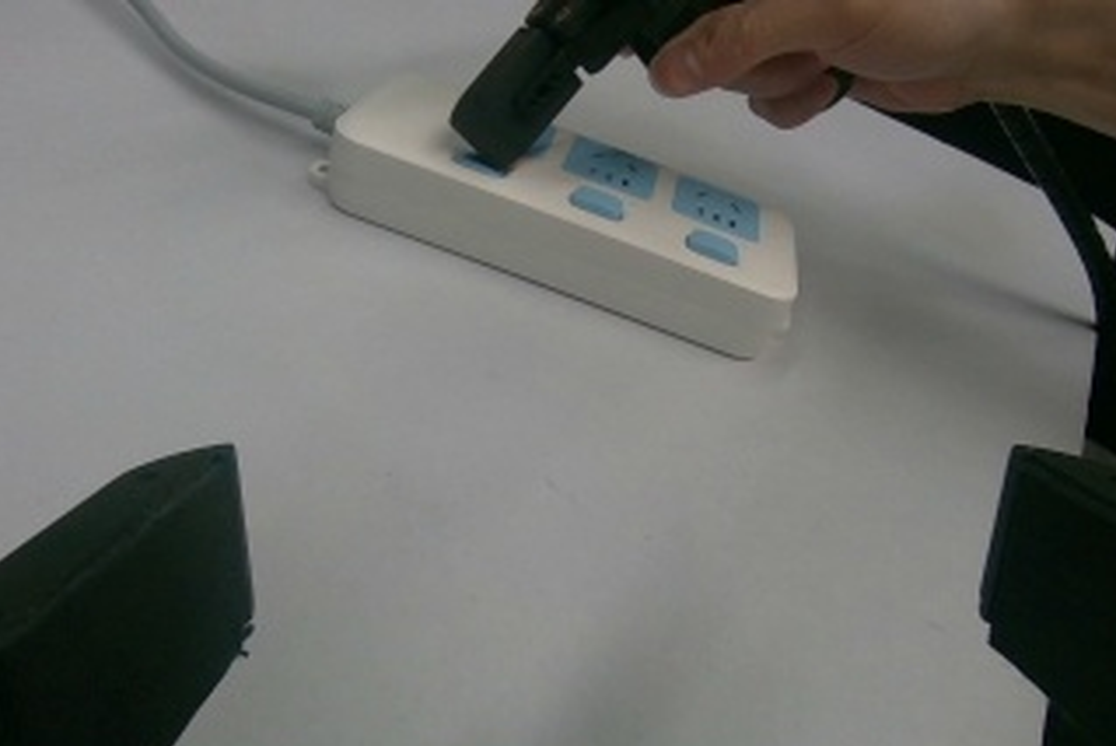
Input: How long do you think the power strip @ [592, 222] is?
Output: About 6.4 inches.
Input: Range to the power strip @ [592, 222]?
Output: About 9.8 inches.
